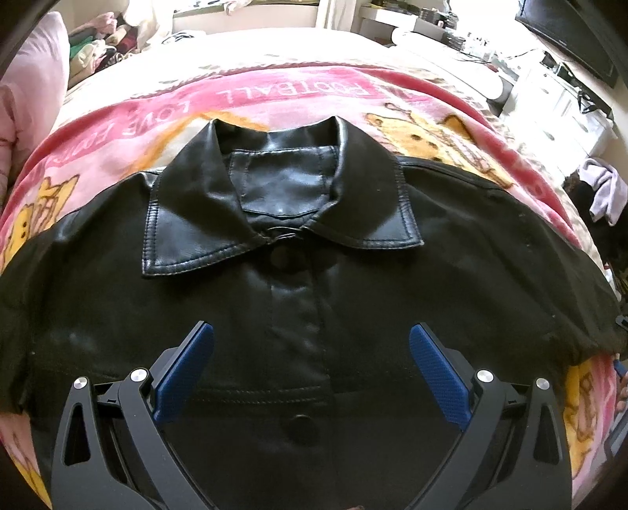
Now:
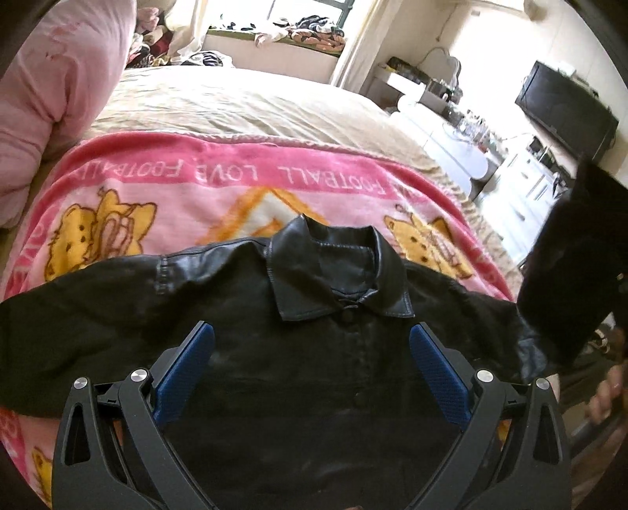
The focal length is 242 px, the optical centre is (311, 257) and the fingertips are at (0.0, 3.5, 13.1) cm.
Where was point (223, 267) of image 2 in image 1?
[97, 214]
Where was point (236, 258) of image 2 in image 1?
[116, 198]
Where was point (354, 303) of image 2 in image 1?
[292, 231]
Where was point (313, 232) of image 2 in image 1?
[240, 142]
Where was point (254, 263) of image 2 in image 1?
[141, 199]
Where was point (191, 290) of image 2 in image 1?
[56, 252]
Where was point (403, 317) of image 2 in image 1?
[401, 249]
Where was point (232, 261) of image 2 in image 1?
[111, 203]
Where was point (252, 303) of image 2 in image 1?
[130, 254]
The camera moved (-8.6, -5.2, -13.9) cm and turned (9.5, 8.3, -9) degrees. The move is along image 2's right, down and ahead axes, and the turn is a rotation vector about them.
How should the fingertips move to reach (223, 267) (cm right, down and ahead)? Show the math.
In image 1: (97, 214)
Lens distortion: too large to triangulate
Depth by eye ≈ 24.9 cm
Right of the camera ≈ -9.6 cm
Down from the camera ≈ 1.1 cm
Offset = (right, down, depth) - fingertips = (-9.6, 1.1, 24.9) - (0.0, 3.5, 13.1) = (-9.6, -2.4, 11.8) cm
Between the fingers? no
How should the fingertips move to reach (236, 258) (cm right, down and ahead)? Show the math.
In image 1: (116, 198)
Lens distortion: too large to triangulate
Depth by eye ≈ 26.6 cm
Right of the camera ≈ -8.6 cm
Down from the camera ≈ 0.1 cm
Offset = (right, down, depth) - fingertips = (-8.6, 0.1, 26.6) - (0.0, 3.5, 13.1) = (-8.6, -3.4, 13.5) cm
Between the fingers? no
